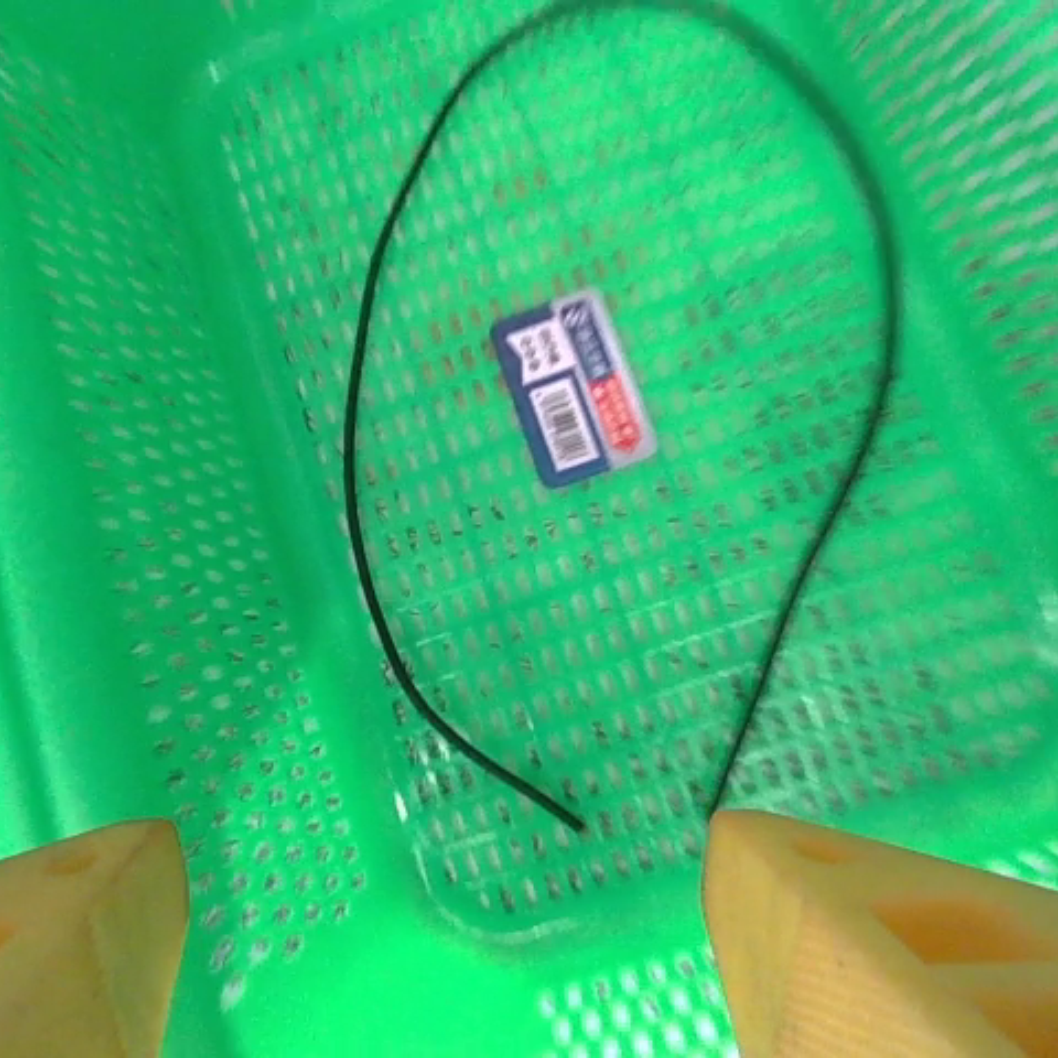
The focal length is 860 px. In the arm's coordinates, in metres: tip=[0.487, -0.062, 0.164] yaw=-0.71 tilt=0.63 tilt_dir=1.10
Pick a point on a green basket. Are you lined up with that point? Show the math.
Green basket: at (42, 600)
Where the gripper would land if it went straight down: (532, 745)
Offset right in the image ≈ -0.092 m
Offset up in the image ≈ 0.036 m
Image right, in the arm's axes = (cos(yaw), sin(yaw)) = (cos(-0.71), sin(-0.71)) = (0.758, -0.652)
Image up, in the arm's axes = (-sin(yaw), cos(yaw)) = (0.652, 0.758)
Move = offset right · image right + offset up · image up = -0.092 · (0.758, -0.652) + 0.036 · (0.652, 0.758) = (-0.046, 0.087) m
Target = tip + move = (0.487, -0.062) + (-0.046, 0.087) = (0.441, 0.025) m
Length of the move = √((-0.046)² + 0.087²) = 0.098 m
Lined up (within 0.02 m)? 0.098 ≥ 0.02, so no
